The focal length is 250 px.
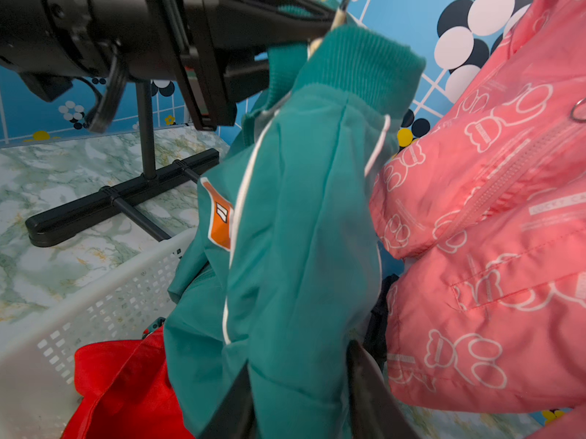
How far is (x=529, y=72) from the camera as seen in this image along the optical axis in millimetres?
221

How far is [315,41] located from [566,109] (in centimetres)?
20.7

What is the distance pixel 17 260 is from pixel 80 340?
0.20 m

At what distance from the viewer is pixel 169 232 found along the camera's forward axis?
48.1 cm

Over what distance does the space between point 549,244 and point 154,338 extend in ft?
1.14

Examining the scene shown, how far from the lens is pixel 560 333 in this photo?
151 mm

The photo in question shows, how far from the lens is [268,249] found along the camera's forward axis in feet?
0.30

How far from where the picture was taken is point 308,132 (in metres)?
0.09

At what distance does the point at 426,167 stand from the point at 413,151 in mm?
28

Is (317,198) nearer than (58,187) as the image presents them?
Yes

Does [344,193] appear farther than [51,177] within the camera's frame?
No

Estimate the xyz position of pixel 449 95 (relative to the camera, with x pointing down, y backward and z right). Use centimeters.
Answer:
(-20.6, -42.1, 27.8)

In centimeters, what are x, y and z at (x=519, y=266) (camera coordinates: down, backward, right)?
(3.2, -17.2, 16.3)

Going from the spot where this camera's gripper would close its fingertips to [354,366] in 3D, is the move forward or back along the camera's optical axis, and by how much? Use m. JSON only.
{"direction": "back", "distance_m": 0.017}

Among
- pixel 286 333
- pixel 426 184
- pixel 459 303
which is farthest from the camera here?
pixel 426 184

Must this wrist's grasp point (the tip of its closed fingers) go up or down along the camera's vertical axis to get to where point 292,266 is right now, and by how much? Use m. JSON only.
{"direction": "up", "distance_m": 0.035}

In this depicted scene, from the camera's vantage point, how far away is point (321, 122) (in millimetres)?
91

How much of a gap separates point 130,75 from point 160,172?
0.43 m

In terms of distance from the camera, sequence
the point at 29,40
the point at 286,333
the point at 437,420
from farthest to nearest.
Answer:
the point at 437,420 > the point at 29,40 > the point at 286,333

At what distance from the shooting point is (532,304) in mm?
166

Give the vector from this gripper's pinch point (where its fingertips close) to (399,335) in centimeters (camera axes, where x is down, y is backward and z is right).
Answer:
(6.6, -16.3, 10.9)

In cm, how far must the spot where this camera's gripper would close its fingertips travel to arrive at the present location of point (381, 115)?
10.0

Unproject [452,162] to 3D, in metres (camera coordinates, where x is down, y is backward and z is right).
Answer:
(-0.057, -0.258, 0.172)

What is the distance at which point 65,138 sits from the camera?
60.0 centimetres

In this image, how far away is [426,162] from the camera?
11.08 inches

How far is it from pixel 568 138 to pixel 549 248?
0.282 feet

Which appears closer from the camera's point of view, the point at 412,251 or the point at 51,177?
the point at 412,251
